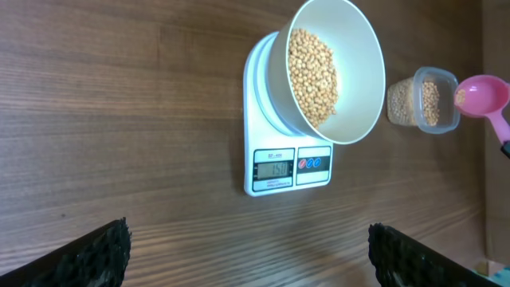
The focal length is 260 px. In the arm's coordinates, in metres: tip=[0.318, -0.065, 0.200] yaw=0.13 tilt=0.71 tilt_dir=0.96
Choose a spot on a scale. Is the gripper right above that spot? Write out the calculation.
Scale: pixel (288, 155)
Spot straight below the gripper: (154, 181)
Gap right in the image ≈ 0.168 m
Gap up in the image ≈ 0.030 m
Image right, in the arm's axes = (cos(yaw), sin(yaw)) = (cos(0.13), sin(0.13)) = (0.992, 0.130)
Image up, in the arm's axes = (-sin(yaw), cos(yaw)) = (-0.130, 0.992)
Move = gap right × image right + gap up × image up = 0.168 × (0.992, 0.130) + 0.030 × (-0.130, 0.992) = (0.163, 0.052) m
New position = tip + move = (0.318, -0.065) + (0.163, 0.052) = (0.481, -0.013) m
Distance to move = √(0.163² + 0.052²) = 0.171 m
Lined up (within 0.02 m)? 0.171 ≥ 0.02, so no
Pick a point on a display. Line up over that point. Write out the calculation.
Display: pixel (273, 170)
Spot straight below the gripper: (154, 181)
Gap right in the image ≈ 0.147 m
Gap up in the image ≈ 0.011 m
Image right, in the arm's axes = (cos(yaw), sin(yaw)) = (cos(0.13), sin(0.13)) = (0.992, 0.130)
Image up, in the arm's axes = (-sin(yaw), cos(yaw)) = (-0.130, 0.992)
Move = gap right × image right + gap up × image up = 0.147 × (0.992, 0.130) + 0.011 × (-0.130, 0.992) = (0.144, 0.030) m
New position = tip + move = (0.318, -0.065) + (0.144, 0.030) = (0.462, -0.035) m
Distance to move = √(0.144² + 0.030²) = 0.147 m
Lined up before moving (within 0.02 m)? 0.147 ≥ 0.02, so no
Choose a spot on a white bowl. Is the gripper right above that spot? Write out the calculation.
White bowl: pixel (331, 18)
Spot straight below the gripper: (154, 181)
Gap right in the image ≈ 0.190 m
Gap up in the image ≈ 0.201 m
Image right, in the arm's axes = (cos(yaw), sin(yaw)) = (cos(0.13), sin(0.13)) = (0.992, 0.130)
Image up, in the arm's axes = (-sin(yaw), cos(yaw)) = (-0.130, 0.992)
Move = gap right × image right + gap up × image up = 0.190 × (0.992, 0.130) + 0.201 × (-0.130, 0.992) = (0.162, 0.224) m
New position = tip + move = (0.318, -0.065) + (0.162, 0.224) = (0.480, 0.159) m
Distance to move = √(0.162² + 0.224²) = 0.276 m
Lined up (within 0.02 m)? 0.276 ≥ 0.02, so no
